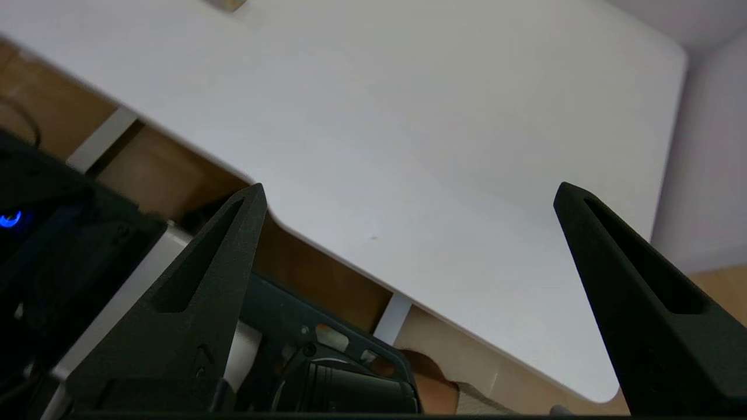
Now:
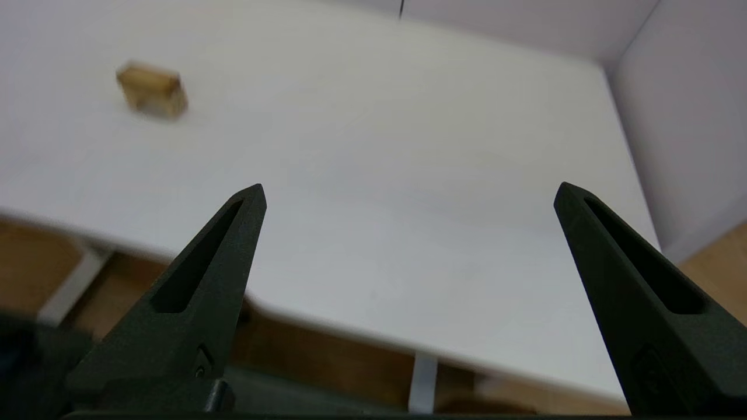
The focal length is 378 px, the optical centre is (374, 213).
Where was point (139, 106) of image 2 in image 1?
out of view
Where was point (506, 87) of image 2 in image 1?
[568, 55]
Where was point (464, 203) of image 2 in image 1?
[478, 171]
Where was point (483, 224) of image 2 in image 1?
[487, 196]
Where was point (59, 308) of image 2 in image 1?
[98, 144]
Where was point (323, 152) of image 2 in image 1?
[364, 85]
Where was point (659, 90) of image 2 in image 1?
[722, 103]
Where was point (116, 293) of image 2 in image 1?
[152, 142]
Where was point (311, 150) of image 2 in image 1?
[354, 80]
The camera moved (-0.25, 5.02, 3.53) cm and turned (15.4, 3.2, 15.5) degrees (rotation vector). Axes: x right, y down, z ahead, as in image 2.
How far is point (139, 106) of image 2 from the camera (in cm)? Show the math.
Match in image 1: out of view, so can't triangulate
Depth by eye ≈ 42.0 cm
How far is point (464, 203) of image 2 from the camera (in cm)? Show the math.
Match in image 1: (478, 171)
Lens distortion: small
With the camera's turn undone = (478, 171) rotated by (-15.4, -3.2, -15.5) degrees = (454, 249)
Disparity in y = 249 - 203 = 46 px
Pixels from centre = 249 - 213 = 36 px
Depth = (focal length · move down - pixels from centre · move ahead) / disparity = (378 · 5.02 - 36 · 3.53) / 46 = (1897.56 - 127.08) / 46 = 1770.48 / 46 = 38.5 cm
